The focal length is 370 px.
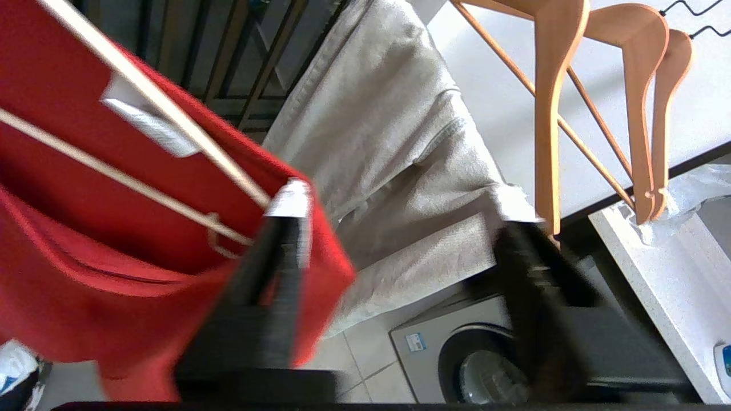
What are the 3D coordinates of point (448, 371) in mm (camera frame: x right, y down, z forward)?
(262, 516, 1165)

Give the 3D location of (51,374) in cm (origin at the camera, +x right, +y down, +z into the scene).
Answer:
(-64.1, 33.7, 75.0)

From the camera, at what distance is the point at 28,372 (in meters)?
0.723

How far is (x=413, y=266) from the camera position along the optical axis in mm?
409

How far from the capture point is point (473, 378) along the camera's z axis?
1186 mm

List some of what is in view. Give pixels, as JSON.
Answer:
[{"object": "washing machine", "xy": [457, 353]}, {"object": "beige cloth", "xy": [400, 142]}]

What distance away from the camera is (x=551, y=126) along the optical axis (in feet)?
1.004

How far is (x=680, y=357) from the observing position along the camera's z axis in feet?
2.819

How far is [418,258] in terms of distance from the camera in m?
0.404

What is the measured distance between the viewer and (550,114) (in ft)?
0.999

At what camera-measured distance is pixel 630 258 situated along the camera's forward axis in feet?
2.934
